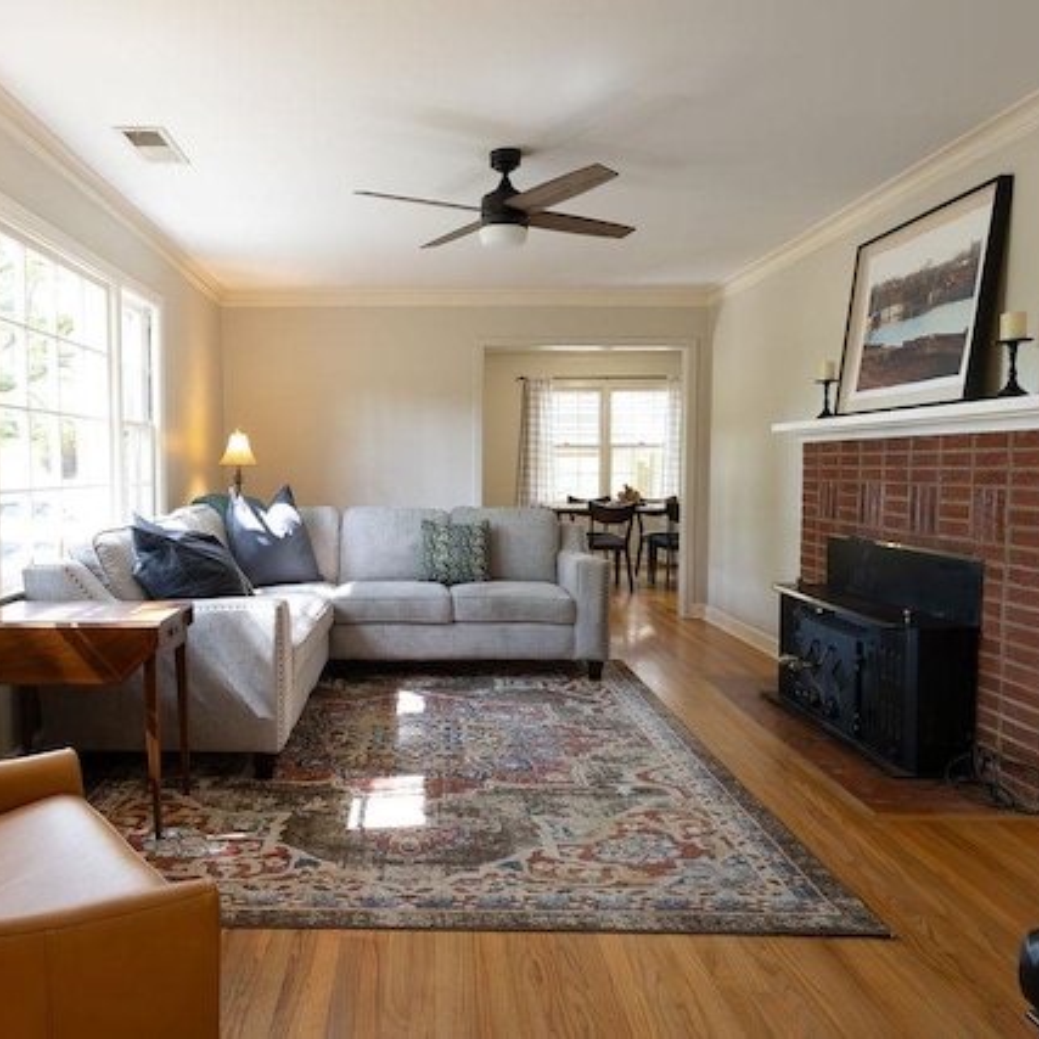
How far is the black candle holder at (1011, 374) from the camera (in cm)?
295.3
